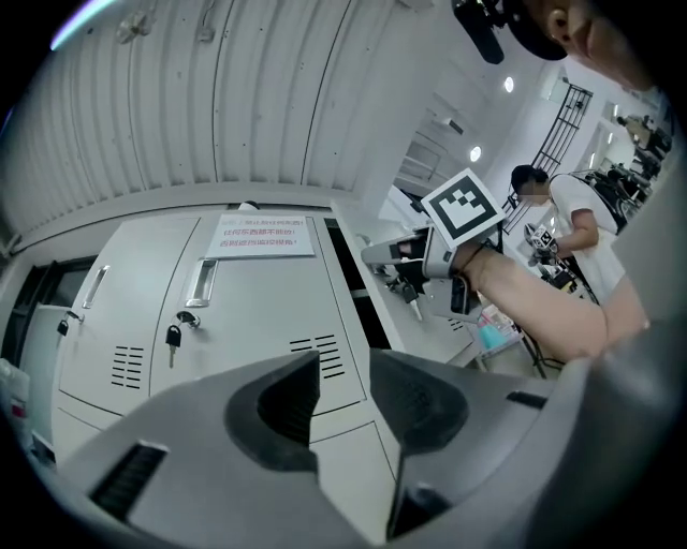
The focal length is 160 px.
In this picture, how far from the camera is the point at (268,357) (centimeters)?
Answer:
19.0 cm
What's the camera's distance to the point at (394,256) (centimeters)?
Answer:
20.9 cm
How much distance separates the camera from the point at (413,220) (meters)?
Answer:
1.912 m
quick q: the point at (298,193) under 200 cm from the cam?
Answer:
yes
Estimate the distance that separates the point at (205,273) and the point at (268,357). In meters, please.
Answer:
0.185 m
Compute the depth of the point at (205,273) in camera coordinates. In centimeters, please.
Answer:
23.2 cm
